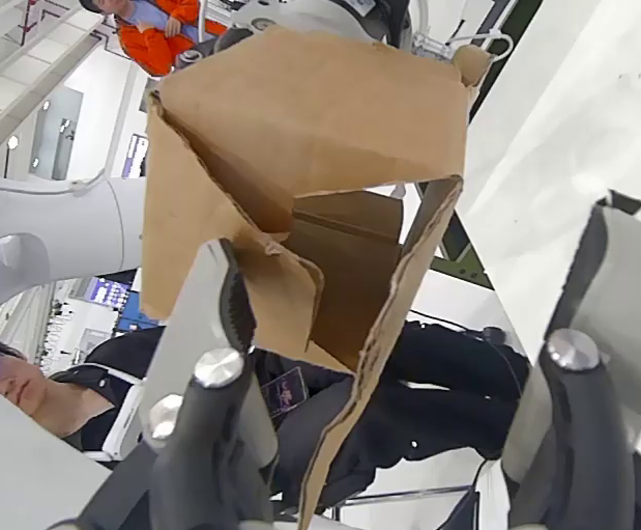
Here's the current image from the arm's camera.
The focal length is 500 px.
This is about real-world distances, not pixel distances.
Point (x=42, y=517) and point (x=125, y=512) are 26.7 cm apart.
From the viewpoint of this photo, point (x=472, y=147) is 65.2 cm away.
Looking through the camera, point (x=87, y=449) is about 115.4 cm away.
